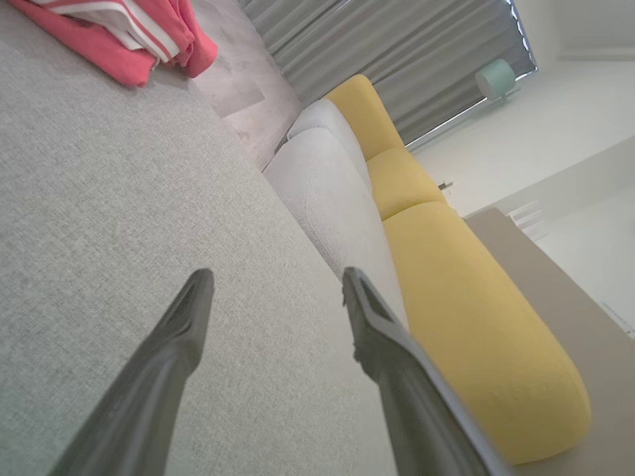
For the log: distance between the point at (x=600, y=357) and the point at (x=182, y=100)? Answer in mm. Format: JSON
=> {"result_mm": 1290}
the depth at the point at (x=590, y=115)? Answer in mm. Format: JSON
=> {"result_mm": 2169}
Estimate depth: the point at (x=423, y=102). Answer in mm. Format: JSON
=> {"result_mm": 3562}
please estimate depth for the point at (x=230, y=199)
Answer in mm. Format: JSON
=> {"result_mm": 293}
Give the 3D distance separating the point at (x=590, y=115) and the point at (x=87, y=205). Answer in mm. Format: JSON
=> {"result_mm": 2800}
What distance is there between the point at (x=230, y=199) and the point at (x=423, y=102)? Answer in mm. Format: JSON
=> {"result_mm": 3731}
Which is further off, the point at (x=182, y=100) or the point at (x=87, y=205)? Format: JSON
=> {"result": "point at (x=182, y=100)"}
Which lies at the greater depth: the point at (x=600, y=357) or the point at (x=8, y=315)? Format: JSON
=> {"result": "point at (x=600, y=357)"}
